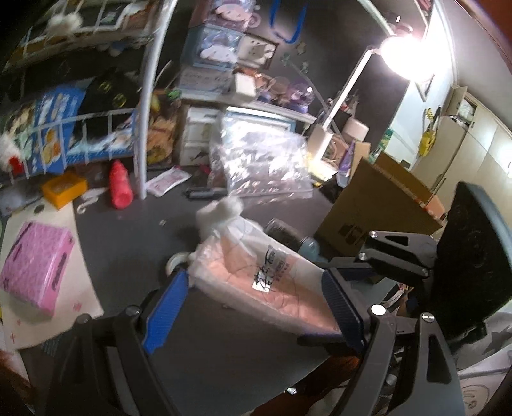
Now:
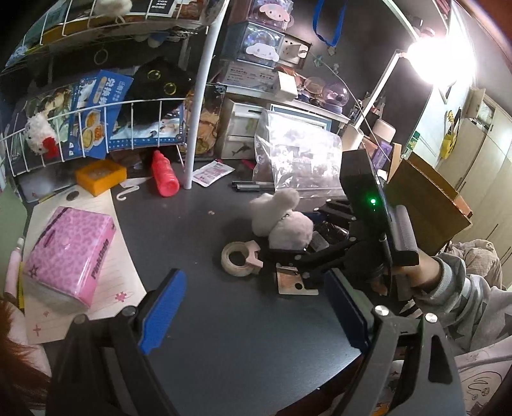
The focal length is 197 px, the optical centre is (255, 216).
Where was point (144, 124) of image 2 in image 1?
[97, 137]
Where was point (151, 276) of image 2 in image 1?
[104, 287]
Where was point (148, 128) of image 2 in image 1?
[101, 141]
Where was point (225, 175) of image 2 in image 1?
[181, 182]
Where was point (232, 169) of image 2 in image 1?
[189, 175]
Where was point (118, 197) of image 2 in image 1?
[79, 210]
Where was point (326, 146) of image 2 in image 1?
[287, 148]
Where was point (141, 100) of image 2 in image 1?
[92, 113]
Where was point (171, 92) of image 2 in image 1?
[121, 104]
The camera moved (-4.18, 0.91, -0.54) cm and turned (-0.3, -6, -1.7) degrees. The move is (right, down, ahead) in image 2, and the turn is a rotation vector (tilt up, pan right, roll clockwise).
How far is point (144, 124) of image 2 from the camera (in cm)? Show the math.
Match in image 1: (97, 137)
Lens distortion: too large to triangulate
Depth by eye ≈ 21.0 cm
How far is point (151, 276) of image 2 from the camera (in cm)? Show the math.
Match in image 1: (104, 287)
Lens distortion: too large to triangulate
Depth by eye ≈ 18.2 cm
